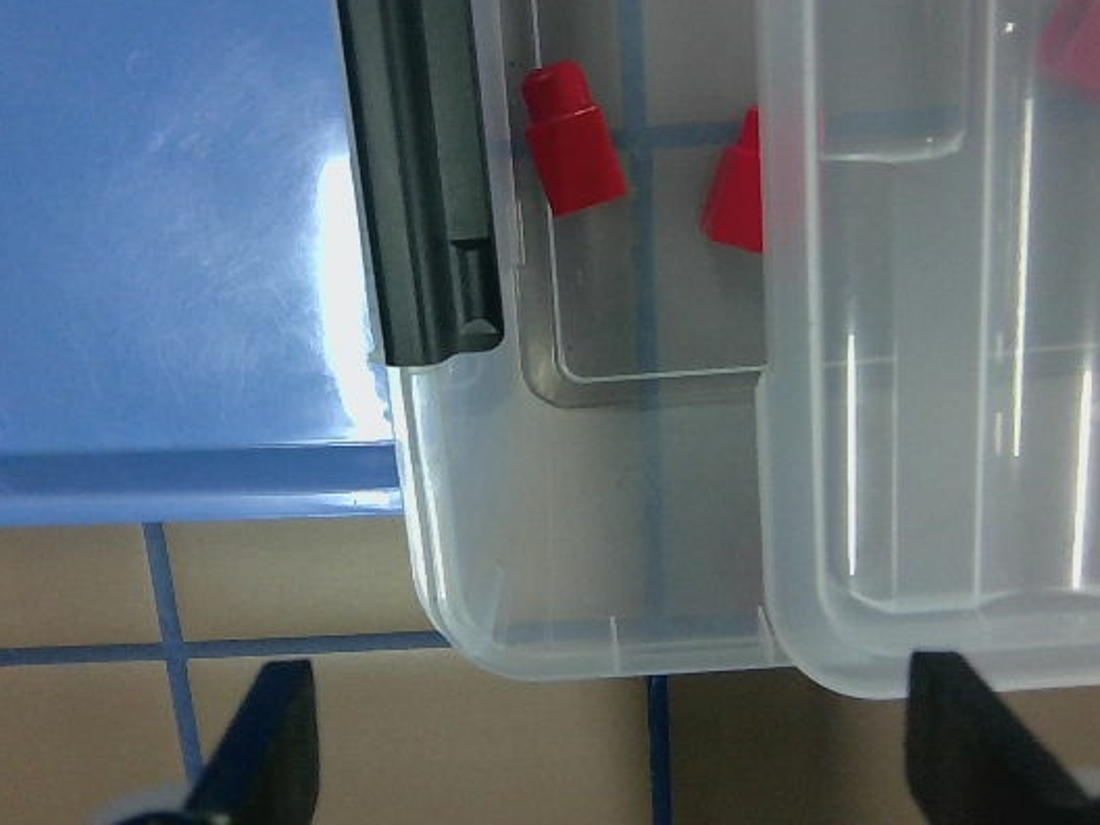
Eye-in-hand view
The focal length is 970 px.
[INFO] the red block at (569, 138) width (real): 30 mm
[INFO] the red block at (569, 138) overall length: 57 mm
[INFO] the red block at (569, 138) range from camera: 375 mm
